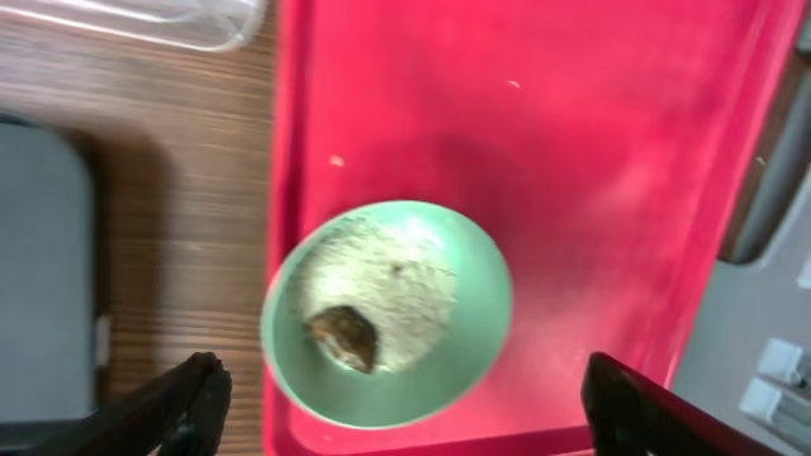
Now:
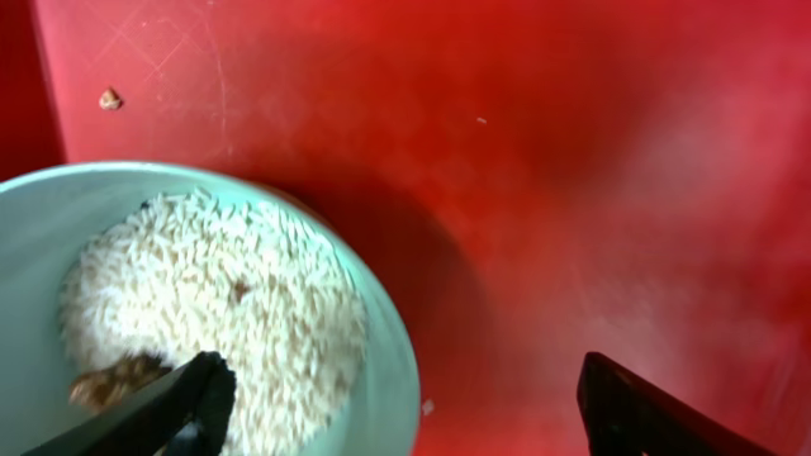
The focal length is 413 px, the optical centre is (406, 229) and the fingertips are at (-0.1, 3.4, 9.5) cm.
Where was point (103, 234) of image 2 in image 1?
[325, 236]
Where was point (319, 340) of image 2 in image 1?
[433, 298]
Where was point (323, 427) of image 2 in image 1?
[432, 350]
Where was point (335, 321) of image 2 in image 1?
[442, 287]
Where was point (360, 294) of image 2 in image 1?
[456, 273]
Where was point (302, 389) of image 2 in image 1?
[424, 325]
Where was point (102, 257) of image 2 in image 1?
[321, 248]
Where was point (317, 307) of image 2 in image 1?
[434, 279]
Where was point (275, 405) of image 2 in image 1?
[411, 335]
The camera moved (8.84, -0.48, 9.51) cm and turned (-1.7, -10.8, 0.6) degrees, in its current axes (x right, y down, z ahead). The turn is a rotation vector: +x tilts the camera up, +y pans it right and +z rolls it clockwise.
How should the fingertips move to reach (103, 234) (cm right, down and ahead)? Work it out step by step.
Match in image 1: (325, 236)
Lens distortion: small
With the camera's turn undone = (325, 236) rotated by (1.7, 10.8, -0.6) degrees = (404, 224)
Disparity in x = 404 - 103 = 301 px
Pixels from centre = 404 - 406 = -2 px
Depth = (focal length * move right - pixels from centre * move ahead) / disparity = (413 * 8.84 - (-2) * 9.51) / 301 = (3650.92 - (-19.02)) / 301 = 3669.94 / 301 = 12.2 cm
Right of the camera: about -9.1 cm
Down from the camera: about 0.1 cm
From the fingertips = (right, down, depth) - fingertips = (-9.1, 0.1, 12.2) - (-0.1, 3.4, 9.5) = (-9.0, -3.3, 2.7) cm
Would the fingertips close on that exact spot? no
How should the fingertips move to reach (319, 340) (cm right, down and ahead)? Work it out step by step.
Match in image 1: (433, 298)
Lens distortion: small
With the camera's turn undone = (433, 298) rotated by (1.7, 10.8, -0.6) degrees = (513, 287)
Disparity in x = 513 - 319 = 194 px
Pixels from centre = 513 - 406 = 107 px
Depth = (focal length * move right - pixels from centre * move ahead) / disparity = (413 * 8.84 - 107 * 9.51) / 194 = (3650.92 - 1017.57) / 194 = 2633.35 / 194 = 13.6 cm
Right of the camera = (x - centre x) * depth / focal length = (319 - 406) * 13.6 / 413 = -2.9 cm
Down from the camera = (y - centre y) * depth / focal length = (340 - 229) * 13.6 / 413 = 3.7 cm
From the fingertips = (right, down, depth) - fingertips = (-2.9, 3.7, 13.6) - (-0.1, 3.4, 9.5) = (-2.8, 0.3, 4.1) cm
Would the fingertips close on that exact spot? no
